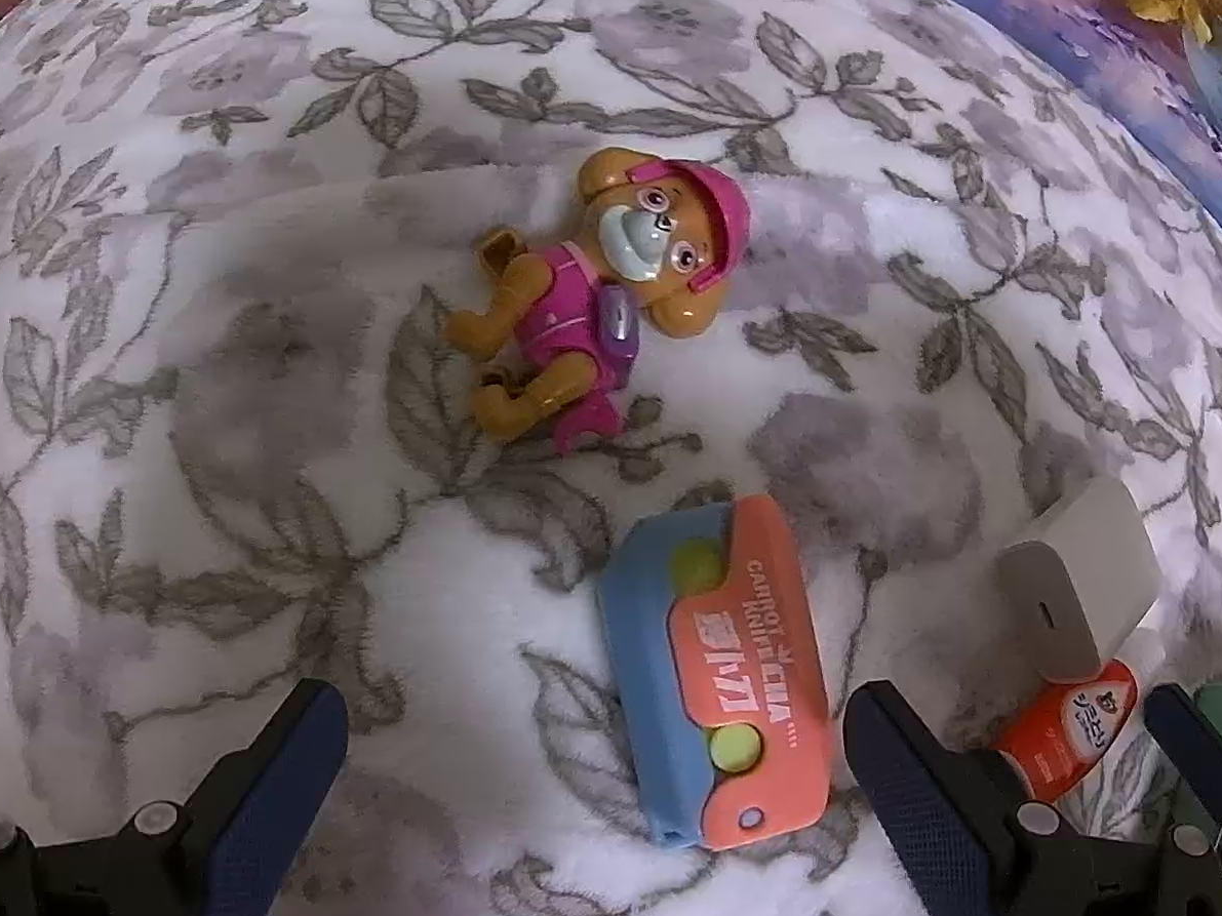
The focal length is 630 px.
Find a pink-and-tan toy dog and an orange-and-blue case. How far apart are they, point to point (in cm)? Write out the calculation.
Pink-and-tan toy dog: pixel (659, 239), depth ≈ 12.3 cm
Orange-and-blue case: pixel (710, 637), depth ≈ 11.7 cm
Offset across the image ≈ 8.1 cm
Depth offset = 12.3 − 11.7 = 0.6 cm
Total distance = √(offset across the image² + depth offset²) = √(8.1² + 0.6²) = 8.1 cm
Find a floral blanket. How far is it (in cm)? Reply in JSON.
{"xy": [129, 447], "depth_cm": 13.5}
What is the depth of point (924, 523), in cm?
14.5
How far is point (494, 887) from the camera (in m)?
0.121
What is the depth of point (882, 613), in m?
0.139
